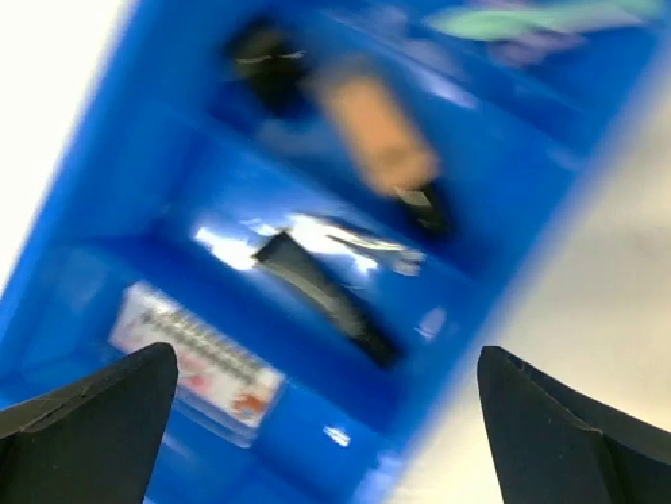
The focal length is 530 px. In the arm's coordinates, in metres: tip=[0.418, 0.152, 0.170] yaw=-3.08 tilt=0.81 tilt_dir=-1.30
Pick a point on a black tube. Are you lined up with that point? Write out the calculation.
Black tube: at (281, 257)
Spot straight below the gripper: (394, 301)
Offset right in the picture ≈ -0.059 m
Offset up in the picture ≈ 0.024 m
Picture right, in the arm's axes = (cos(yaw), sin(yaw)) = (cos(-3.08), sin(-3.08)) = (-0.998, -0.062)
Picture up, in the arm's axes = (-sin(yaw), cos(yaw)) = (0.062, -0.998)
Move = offset right · picture right + offset up · picture up = -0.059 · (-0.998, -0.062) + 0.024 · (0.062, -0.998) = (0.060, -0.020) m
Goal = tip + move = (0.418, 0.152) + (0.060, -0.020) = (0.478, 0.132) m
Distance to move = √(0.060² + (-0.020)²) = 0.063 m
Lined up (within 0.02 m)? 0.063 ≥ 0.02, so no
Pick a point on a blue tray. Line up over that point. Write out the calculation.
Blue tray: at (176, 156)
Spot straight below the gripper: (394, 301)
Offset right in the picture ≈ -0.119 m
Offset up in the picture ≈ 0.079 m
Picture right, in the arm's axes = (cos(yaw), sin(yaw)) = (cos(-3.08), sin(-3.08)) = (-0.998, -0.062)
Picture up, in the arm's axes = (-sin(yaw), cos(yaw)) = (0.062, -0.998)
Move = offset right · picture right + offset up · picture up = -0.119 · (-0.998, -0.062) + 0.079 · (0.062, -0.998) = (0.124, -0.071) m
Goal = tip + move = (0.418, 0.152) + (0.124, -0.071) = (0.542, 0.081) m
Distance to move = √(0.124² + (-0.071)²) = 0.143 m
Lined up to begin with (within 0.02 m)? 0.143 ≥ 0.02, so no
